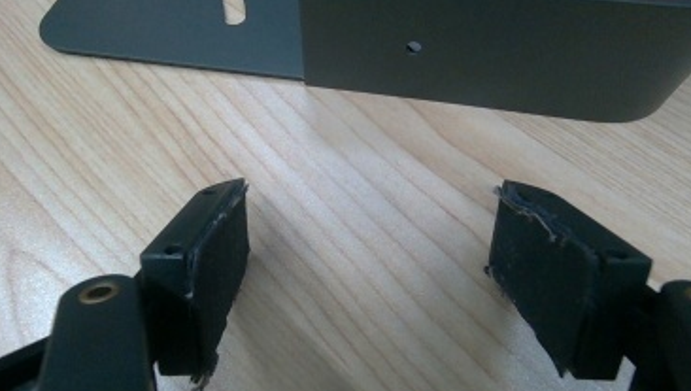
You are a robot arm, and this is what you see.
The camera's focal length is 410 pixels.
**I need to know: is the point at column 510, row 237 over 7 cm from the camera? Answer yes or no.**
yes

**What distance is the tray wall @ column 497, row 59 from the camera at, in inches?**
approx. 4.6 in

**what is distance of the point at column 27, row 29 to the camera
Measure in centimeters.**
approx. 14.6 cm

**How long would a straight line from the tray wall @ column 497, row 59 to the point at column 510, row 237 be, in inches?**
approx. 2.3 in

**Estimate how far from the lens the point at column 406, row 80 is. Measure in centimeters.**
approx. 12.9 cm

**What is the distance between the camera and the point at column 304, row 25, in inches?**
approx. 4.6 in

